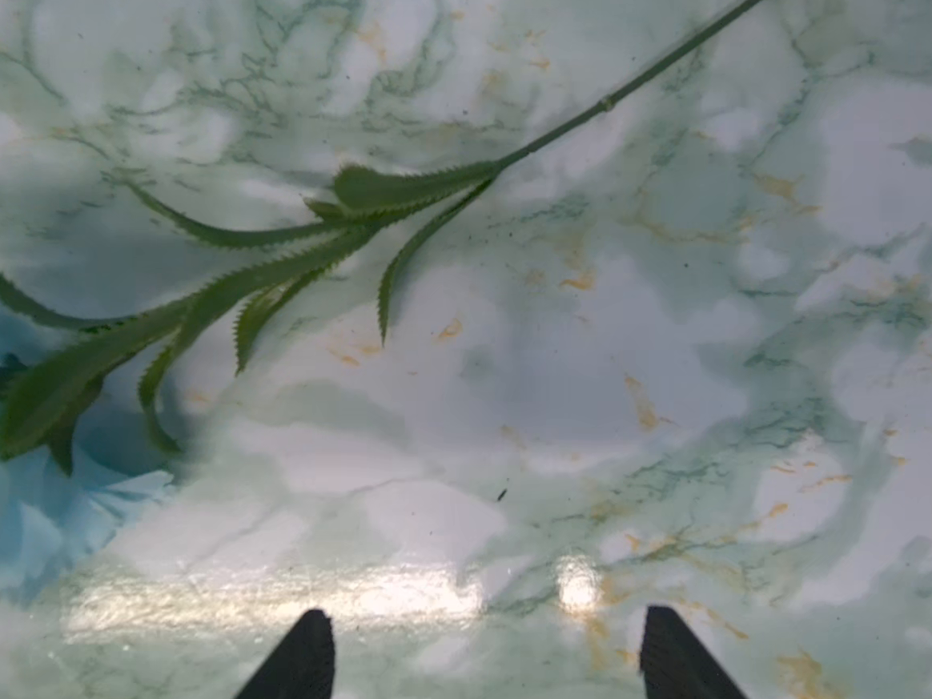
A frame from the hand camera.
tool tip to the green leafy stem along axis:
27 mm
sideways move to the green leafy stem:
86 mm to the left
